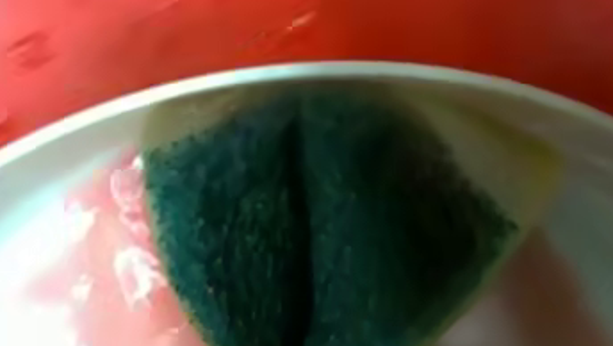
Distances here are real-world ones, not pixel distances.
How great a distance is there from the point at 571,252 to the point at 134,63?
0.08m

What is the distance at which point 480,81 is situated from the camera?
0.09 meters

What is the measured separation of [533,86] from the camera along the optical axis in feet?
0.31

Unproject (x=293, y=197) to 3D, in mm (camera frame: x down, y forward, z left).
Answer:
(3, 75, 2)

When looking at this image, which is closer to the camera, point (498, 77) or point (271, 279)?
point (271, 279)

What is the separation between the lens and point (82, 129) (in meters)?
0.09

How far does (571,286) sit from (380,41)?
55mm

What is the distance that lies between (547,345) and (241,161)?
0.226 ft

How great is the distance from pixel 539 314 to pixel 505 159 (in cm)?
3.1

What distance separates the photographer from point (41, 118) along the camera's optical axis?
88 millimetres

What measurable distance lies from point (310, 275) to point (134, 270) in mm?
33

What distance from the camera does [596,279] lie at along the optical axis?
4.07 inches

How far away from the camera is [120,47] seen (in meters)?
0.09

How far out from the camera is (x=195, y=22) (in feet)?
0.28

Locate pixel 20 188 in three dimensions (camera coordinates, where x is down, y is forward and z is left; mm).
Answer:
(2, 87, 43)

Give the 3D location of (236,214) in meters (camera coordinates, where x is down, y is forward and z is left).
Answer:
(0.005, 0.075, 0.009)

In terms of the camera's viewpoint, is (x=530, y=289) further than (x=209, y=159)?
Yes

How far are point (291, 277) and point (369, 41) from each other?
40 millimetres

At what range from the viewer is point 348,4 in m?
0.09

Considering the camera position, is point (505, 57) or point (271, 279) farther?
point (505, 57)

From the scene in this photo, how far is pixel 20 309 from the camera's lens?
0.09m
